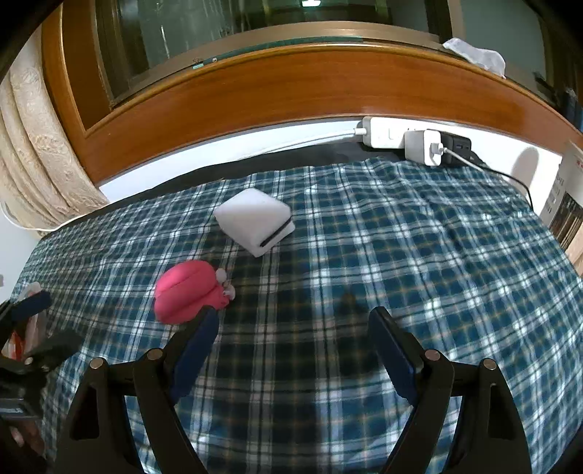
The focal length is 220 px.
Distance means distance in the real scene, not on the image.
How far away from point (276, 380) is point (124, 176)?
1.408ft

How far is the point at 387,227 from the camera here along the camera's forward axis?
0.19 meters

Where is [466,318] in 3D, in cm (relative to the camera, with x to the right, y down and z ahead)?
(11.9, 4.9, 11.4)

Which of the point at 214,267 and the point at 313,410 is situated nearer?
the point at 313,410

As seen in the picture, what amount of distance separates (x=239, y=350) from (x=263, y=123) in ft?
0.93

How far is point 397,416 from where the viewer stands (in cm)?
8.6

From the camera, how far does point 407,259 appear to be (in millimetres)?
158

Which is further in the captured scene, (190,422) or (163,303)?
(163,303)

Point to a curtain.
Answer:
(33, 164)

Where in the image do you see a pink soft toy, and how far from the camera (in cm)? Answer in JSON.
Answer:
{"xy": [186, 292], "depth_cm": 13.6}

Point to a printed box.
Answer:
(565, 204)

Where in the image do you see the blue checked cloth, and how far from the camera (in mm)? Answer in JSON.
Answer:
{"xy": [401, 255], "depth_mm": 162}

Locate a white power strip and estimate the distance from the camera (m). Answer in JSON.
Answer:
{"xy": [386, 137], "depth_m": 0.259}

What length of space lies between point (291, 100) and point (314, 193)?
5.58 inches

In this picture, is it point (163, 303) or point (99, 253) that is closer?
point (163, 303)

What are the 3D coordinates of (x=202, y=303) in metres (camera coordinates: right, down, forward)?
(-0.061, 0.038, 0.141)

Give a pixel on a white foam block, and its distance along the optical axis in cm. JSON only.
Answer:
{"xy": [255, 221], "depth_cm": 17.7}

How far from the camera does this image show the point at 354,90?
9.48 inches

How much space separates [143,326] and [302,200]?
19.5cm

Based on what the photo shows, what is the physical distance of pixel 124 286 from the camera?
18.4 centimetres

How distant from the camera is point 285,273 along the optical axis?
16.9 cm

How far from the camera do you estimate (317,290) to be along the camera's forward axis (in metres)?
0.15

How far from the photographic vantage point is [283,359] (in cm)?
12.4
